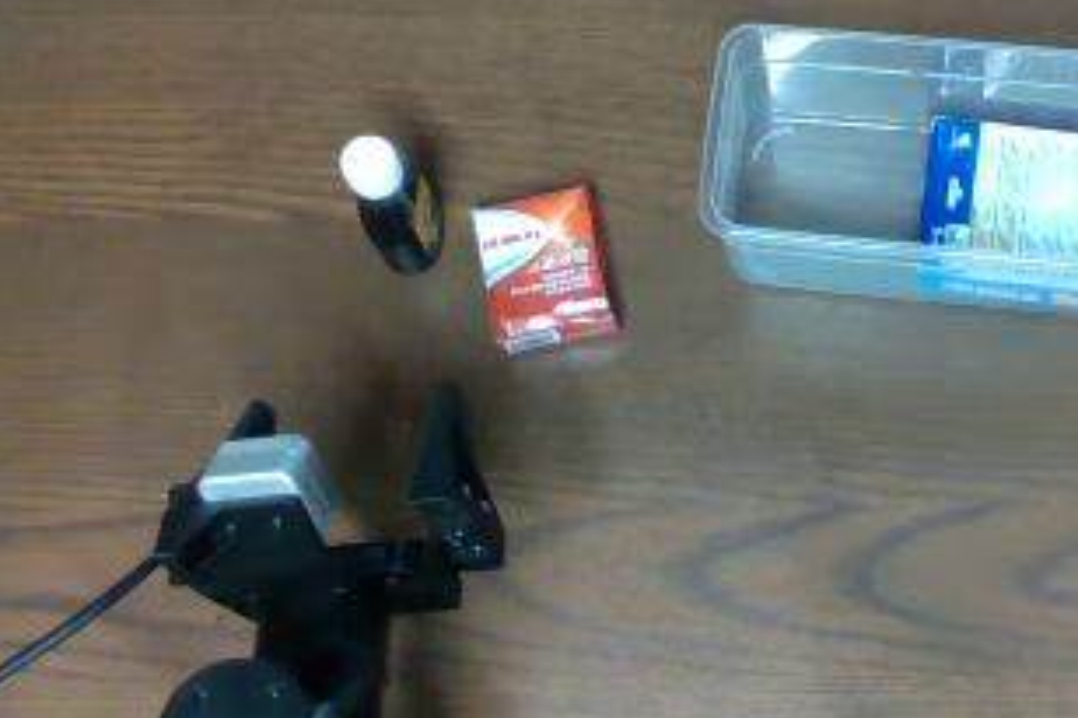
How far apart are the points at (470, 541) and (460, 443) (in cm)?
5.4
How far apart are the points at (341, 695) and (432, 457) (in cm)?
10.8
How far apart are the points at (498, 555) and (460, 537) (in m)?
0.030
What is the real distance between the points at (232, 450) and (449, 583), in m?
0.119
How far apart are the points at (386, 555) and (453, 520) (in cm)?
3.6
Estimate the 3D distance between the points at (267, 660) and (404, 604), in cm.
13.0
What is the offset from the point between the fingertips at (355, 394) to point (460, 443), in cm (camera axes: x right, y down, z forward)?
5.3, 2.2, -1.5
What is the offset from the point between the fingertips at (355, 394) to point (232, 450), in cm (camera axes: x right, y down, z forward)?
-5.0, 2.5, -2.5
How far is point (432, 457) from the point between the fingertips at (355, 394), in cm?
7.6
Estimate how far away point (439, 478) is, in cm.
69.9
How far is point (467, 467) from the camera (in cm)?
74.7
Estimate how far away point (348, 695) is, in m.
0.677
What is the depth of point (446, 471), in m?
0.702
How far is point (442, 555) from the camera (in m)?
0.731
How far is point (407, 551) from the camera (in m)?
0.686
